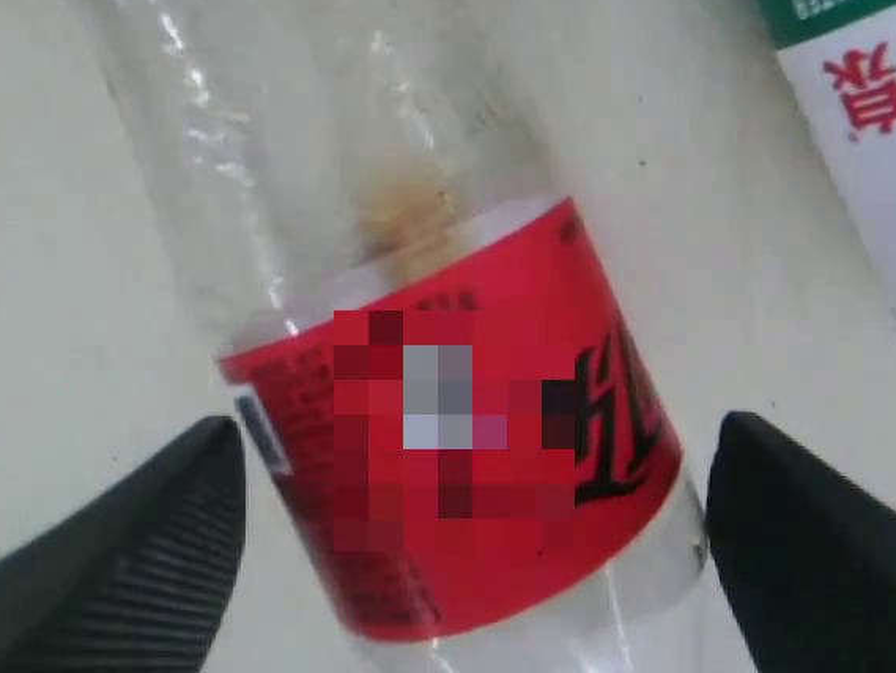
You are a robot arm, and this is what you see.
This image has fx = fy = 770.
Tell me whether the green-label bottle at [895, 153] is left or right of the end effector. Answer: right
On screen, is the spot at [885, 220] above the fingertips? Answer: yes
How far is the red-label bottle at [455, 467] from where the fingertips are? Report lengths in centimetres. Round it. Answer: 2cm
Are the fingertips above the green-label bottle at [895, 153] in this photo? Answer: no
